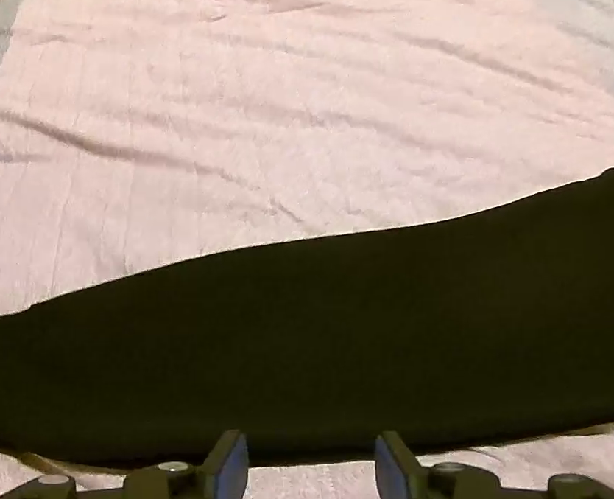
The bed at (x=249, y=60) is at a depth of 67.4 centimeters.
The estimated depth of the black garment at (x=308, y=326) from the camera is 41.1 centimeters.
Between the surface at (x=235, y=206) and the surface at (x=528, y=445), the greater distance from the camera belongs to the surface at (x=235, y=206).
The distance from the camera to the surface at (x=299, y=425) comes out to 35.9 centimeters.
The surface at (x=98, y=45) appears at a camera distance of 70.3 centimeters.
